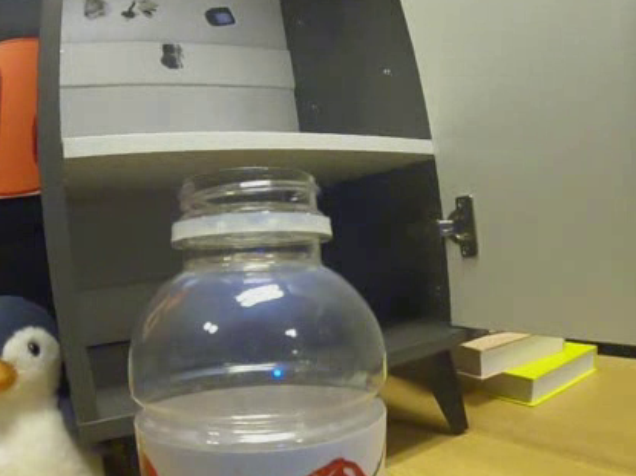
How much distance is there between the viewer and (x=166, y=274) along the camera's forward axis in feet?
1.92

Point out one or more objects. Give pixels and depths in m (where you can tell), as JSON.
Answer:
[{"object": "grey cabinet", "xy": [238, 117], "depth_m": 0.672}, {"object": "clear bottle", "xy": [265, 469]}, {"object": "plush penguin", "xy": [20, 423], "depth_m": 0.309}]

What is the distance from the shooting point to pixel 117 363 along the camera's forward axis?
1.456 feet

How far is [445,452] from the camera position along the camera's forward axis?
0.44 metres

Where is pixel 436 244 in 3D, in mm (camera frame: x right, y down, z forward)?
(119, 5, 482)

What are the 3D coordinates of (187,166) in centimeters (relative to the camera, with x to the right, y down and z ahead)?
(-10.7, -7.0, 39.3)

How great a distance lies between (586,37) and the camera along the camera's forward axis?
32.0 cm

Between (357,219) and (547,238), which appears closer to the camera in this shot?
(547,238)

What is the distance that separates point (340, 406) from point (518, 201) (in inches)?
13.72

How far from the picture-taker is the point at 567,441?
16.59 inches

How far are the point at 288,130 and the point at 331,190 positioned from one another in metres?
0.15

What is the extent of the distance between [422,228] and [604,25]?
0.29 m

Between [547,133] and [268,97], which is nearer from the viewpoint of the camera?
[547,133]

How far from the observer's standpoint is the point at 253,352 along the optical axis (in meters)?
0.10

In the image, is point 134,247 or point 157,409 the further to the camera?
point 134,247

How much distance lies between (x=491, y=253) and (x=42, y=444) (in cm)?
42.7

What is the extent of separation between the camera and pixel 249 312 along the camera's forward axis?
0.10m

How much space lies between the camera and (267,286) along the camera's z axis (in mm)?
105
